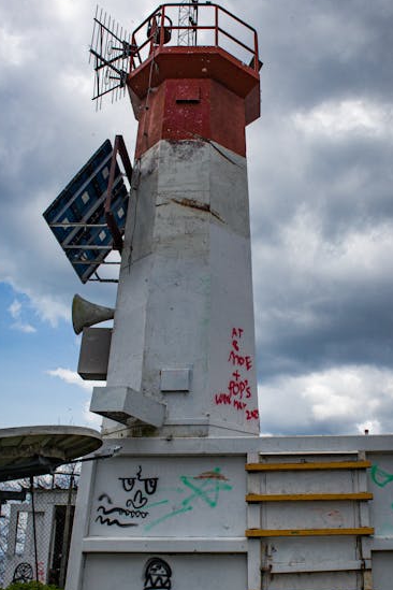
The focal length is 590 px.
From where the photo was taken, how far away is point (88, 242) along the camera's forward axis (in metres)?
15.9

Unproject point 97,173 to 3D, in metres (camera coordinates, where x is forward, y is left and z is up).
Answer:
(15.16, 2.54, 3.10)

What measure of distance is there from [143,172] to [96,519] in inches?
301

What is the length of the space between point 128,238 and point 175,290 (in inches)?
83.8

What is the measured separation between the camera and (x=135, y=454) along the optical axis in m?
10.2

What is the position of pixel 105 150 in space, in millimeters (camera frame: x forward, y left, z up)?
(15117, 2310, 3663)

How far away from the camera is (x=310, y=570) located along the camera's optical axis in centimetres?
907

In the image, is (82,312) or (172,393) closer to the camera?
(172,393)

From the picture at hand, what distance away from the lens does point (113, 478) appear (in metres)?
10.2

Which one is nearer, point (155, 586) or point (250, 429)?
point (155, 586)

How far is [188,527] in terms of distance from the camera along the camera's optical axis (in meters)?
9.65

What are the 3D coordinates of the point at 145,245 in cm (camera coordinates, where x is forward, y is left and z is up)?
(1259, 109, 105)

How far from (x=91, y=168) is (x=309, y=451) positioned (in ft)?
30.0

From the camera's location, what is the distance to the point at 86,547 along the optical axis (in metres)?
9.65

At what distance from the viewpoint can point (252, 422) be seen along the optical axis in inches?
453

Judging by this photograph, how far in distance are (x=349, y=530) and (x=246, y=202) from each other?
291 inches

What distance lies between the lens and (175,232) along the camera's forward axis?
12425 mm

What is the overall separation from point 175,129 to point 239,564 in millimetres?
9262

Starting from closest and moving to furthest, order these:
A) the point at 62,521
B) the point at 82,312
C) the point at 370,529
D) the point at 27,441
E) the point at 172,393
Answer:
the point at 27,441
the point at 370,529
the point at 172,393
the point at 82,312
the point at 62,521

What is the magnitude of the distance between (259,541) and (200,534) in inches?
38.5

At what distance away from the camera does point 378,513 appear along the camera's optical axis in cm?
939

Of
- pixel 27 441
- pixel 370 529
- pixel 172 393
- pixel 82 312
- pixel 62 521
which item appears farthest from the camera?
pixel 62 521

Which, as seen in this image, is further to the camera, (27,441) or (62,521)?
(62,521)
